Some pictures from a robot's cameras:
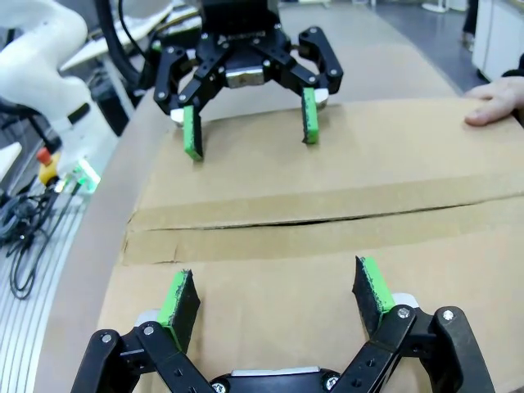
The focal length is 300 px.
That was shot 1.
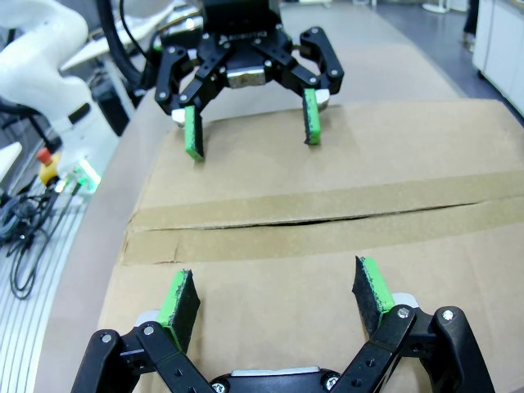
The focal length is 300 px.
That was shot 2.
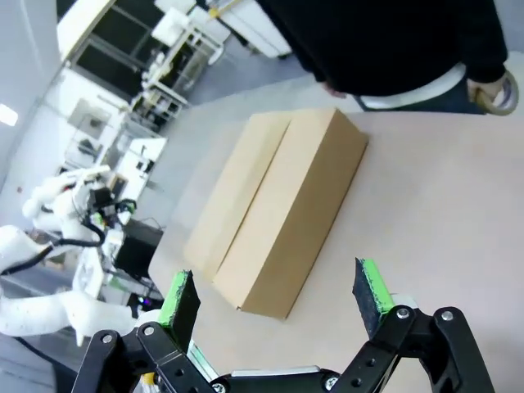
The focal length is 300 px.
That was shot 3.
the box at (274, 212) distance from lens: 44.9 cm.
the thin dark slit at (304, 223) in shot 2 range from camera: 17.7 cm.
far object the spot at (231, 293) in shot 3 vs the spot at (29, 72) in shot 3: The spot at (29, 72) in shot 3.
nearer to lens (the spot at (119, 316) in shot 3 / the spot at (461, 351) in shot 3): The spot at (461, 351) in shot 3.
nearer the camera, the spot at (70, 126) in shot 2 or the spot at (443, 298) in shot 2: The spot at (443, 298) in shot 2.
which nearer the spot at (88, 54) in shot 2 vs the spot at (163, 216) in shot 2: The spot at (163, 216) in shot 2.
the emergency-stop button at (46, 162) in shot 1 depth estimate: 66.4 cm.
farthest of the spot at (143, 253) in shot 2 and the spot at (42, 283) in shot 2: The spot at (42, 283) in shot 2.
